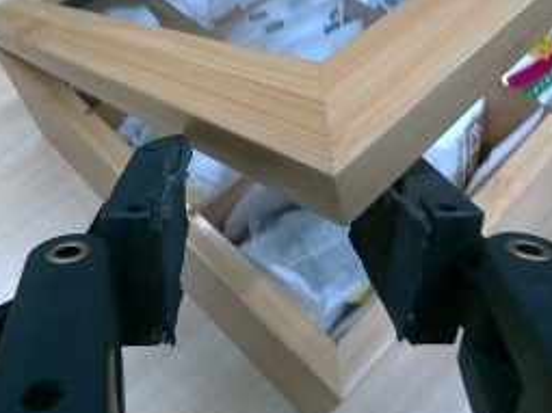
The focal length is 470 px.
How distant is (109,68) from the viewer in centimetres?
14.4

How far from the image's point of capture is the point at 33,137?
0.279 metres

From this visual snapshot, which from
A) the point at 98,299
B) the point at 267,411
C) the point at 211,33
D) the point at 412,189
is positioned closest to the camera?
the point at 98,299

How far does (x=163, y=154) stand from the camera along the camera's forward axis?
0.098m

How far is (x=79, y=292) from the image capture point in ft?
0.208

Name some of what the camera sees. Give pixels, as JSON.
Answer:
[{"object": "lid", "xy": [321, 111]}]

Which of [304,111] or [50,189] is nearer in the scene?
[304,111]

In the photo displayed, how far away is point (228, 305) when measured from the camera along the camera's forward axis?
0.179m

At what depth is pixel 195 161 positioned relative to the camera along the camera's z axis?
7.85 inches

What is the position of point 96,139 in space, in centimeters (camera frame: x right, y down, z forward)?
(-7.4, -2.8, 18.7)

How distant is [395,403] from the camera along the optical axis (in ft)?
0.695

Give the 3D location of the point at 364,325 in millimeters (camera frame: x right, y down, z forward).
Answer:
(28, 38, 154)

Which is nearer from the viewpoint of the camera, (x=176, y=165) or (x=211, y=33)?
(x=176, y=165)

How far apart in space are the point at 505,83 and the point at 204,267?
0.160m

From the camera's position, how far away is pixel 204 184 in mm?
198

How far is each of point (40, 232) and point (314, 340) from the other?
0.565 ft

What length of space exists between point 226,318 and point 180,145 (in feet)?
0.371

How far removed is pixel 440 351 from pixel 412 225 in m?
0.163
